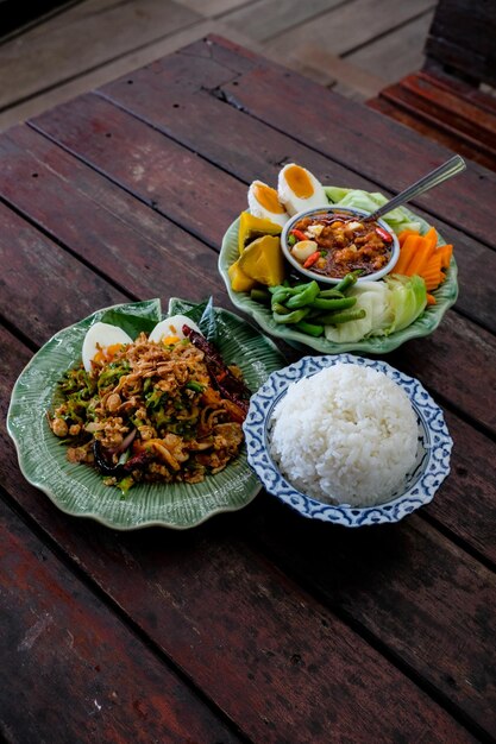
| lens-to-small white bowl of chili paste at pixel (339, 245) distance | 113 cm |
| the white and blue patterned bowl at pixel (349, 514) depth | 91 cm |
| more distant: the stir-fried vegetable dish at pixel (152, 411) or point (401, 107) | point (401, 107) |
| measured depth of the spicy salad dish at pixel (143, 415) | 98 cm |
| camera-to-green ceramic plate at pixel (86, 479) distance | 97 cm |
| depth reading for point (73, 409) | 101 cm |
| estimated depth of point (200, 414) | 101 cm |
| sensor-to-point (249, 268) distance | 110 cm |
